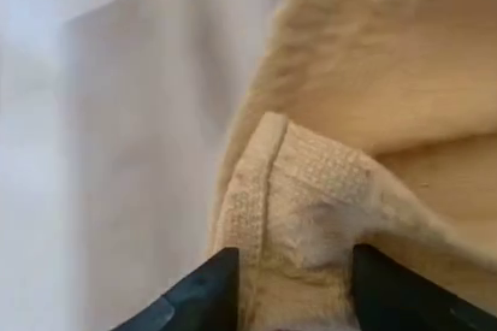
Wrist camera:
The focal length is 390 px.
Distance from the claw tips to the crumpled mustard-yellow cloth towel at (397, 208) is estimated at 1.2 inches.
